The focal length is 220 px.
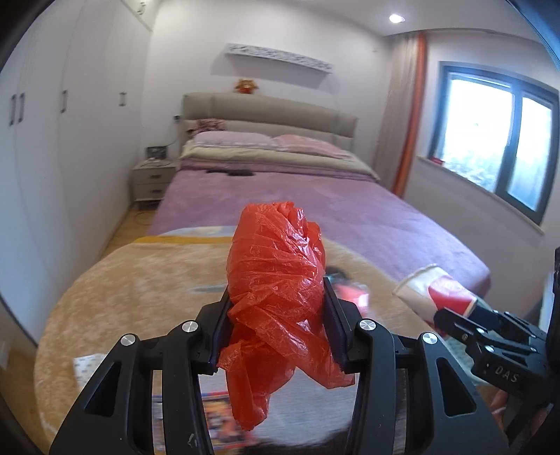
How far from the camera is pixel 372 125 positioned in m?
2.373

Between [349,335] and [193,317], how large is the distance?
220 mm

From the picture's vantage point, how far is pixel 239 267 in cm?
10.4

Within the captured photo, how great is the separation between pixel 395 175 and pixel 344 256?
228.5 centimetres

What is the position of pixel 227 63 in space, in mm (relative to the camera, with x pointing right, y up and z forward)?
(-535, 1697, 1644)

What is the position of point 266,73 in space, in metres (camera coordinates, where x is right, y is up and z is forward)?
(-0.143, 1.644, 1.804)

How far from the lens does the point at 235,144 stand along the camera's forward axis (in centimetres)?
151.8

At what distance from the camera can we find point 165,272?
0.278 m

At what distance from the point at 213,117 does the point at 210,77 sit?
0.497m

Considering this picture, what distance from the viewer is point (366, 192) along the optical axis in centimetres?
153.0

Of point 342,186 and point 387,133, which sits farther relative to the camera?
point 387,133

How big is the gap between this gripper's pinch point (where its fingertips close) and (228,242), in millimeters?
258

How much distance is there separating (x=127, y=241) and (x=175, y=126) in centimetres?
124.4

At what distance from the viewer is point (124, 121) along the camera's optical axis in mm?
1317

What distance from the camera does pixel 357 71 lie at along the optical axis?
1974 mm

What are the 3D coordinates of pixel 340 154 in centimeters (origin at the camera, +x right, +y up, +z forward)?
(53.8, 69.0, 179.4)

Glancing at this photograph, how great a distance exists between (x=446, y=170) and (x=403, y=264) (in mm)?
1642

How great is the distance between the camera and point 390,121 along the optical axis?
2.158m

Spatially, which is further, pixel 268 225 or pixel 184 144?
pixel 184 144

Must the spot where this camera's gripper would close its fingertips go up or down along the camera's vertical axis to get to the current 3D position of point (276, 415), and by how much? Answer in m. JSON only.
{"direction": "down", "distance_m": 0.141}

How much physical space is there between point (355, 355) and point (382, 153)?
2.833 meters

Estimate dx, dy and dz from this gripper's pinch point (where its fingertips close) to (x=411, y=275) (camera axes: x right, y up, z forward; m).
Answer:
(0.126, -0.008, 0.046)

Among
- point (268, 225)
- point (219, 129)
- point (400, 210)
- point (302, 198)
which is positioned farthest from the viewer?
point (219, 129)

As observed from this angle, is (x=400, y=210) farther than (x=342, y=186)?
No

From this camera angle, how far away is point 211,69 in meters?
1.636

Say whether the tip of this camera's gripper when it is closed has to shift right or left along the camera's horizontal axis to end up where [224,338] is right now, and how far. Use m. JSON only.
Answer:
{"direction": "left", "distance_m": 0.023}

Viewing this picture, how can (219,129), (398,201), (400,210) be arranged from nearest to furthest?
(400,210), (398,201), (219,129)
